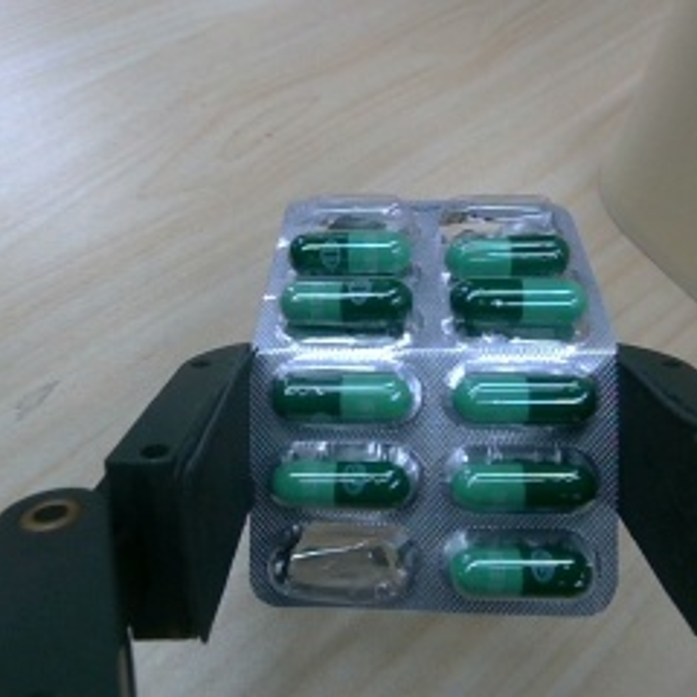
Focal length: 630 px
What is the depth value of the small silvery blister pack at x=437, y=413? 9.3cm
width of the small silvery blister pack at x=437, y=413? 5.4cm
